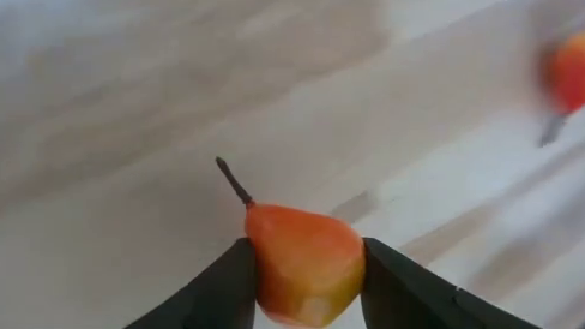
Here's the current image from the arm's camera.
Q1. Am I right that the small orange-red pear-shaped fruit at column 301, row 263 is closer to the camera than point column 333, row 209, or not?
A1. yep

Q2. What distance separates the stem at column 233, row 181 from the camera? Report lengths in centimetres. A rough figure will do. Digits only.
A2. 12

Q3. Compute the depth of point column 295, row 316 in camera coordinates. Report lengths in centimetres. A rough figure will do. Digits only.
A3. 9

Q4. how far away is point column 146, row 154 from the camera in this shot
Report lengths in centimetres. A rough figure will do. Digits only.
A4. 11

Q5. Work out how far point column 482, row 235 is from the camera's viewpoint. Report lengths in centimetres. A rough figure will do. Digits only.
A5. 17

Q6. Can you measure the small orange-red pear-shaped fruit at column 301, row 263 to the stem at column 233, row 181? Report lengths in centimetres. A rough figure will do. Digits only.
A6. 4

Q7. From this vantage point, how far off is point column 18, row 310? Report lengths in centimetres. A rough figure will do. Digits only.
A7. 10

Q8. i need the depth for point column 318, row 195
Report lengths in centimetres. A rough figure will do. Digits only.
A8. 13

